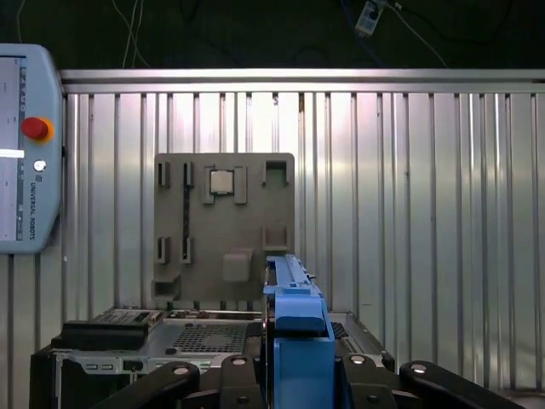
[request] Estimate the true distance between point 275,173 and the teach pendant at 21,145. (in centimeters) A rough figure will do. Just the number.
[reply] 36
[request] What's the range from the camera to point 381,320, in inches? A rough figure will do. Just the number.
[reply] 20
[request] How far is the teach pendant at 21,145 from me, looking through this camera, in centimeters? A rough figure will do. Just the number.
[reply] 47
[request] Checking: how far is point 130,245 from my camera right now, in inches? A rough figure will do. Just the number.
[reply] 20
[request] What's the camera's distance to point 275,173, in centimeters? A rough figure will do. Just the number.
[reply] 50
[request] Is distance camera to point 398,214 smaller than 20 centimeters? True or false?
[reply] False
